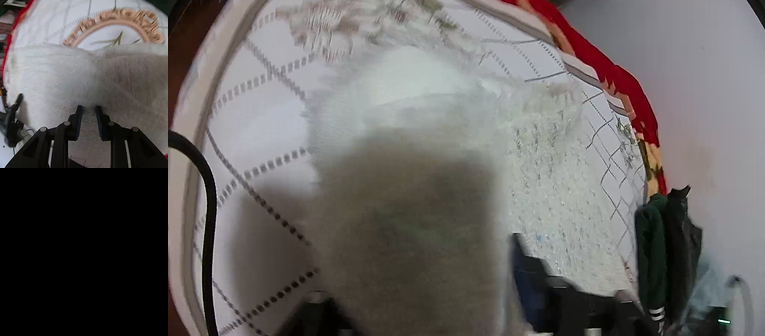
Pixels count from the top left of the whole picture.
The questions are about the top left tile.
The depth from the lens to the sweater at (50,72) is 13.5 cm.
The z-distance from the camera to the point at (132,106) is 9.2 cm.
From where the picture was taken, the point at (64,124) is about 7.2 cm away.
